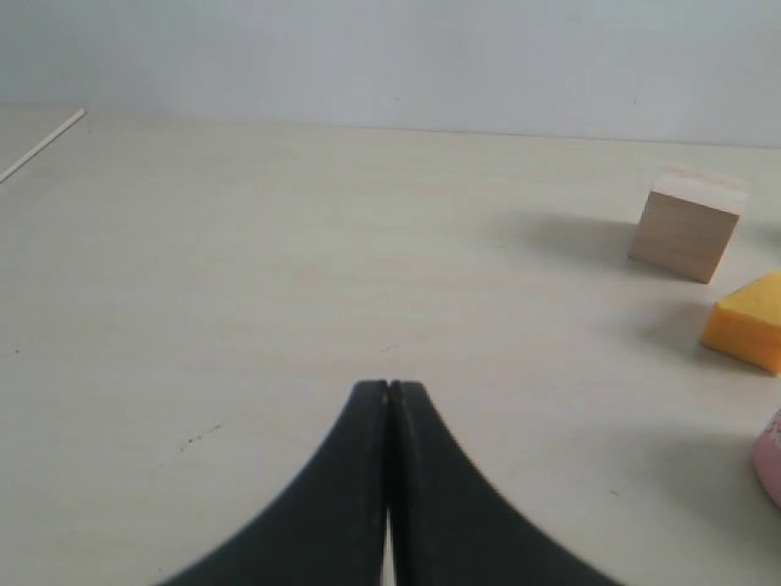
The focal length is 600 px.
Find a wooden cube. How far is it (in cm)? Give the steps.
Pixel: (688, 222)
Edge pixels: (671, 273), (705, 173)
Size in the image = sqrt((705 - 671)^2 + (273 - 173)^2) = 106 px
True size ≈ 8.0 cm
Depth = focal length * true size / size in the image = 600 * 8.0 / 106 = 45.3 cm
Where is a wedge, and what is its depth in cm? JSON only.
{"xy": [747, 321], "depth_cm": 36.7}
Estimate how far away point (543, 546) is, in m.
0.066
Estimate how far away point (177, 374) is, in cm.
35.8
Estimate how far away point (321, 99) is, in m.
0.654
